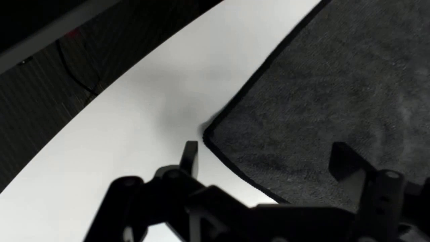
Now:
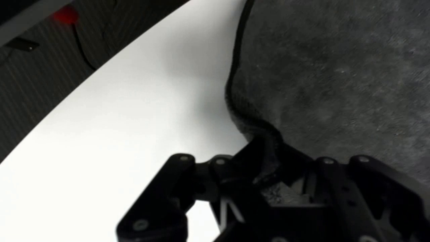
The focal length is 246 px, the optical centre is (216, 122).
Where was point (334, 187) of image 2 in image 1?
on the gripper
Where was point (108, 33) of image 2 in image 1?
[90, 44]
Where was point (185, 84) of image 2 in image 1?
[211, 97]
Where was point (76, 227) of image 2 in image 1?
out of view
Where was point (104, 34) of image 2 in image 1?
[85, 44]
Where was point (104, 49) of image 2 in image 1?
[86, 60]
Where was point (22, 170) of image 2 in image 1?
[28, 200]
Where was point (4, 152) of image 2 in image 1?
out of view
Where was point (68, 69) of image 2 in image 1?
[46, 81]
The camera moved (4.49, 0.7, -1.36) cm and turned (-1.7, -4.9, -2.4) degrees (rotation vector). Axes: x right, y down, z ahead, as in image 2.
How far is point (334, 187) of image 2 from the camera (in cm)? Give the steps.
Match in image 1: it moves with the camera, so can't triangulate
Depth ≈ 9.8 cm
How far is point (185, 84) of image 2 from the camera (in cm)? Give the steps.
Match in image 1: (211, 97)
Lens distortion: small
With the camera's turn undone = (211, 97) rotated by (1.7, 4.9, 2.4) degrees = (233, 90)
Disparity in x = 233 - 185 = 48 px
Pixels from centre = 233 - 216 = 17 px
Depth = (focal length · move right - pixels from centre · move ahead) / disparity = (246 · 4.49 - 17 · (-1.36)) / 48 = (1104.54 - (-23.12)) / 48 = 1127.66 / 48 = 23.5 cm
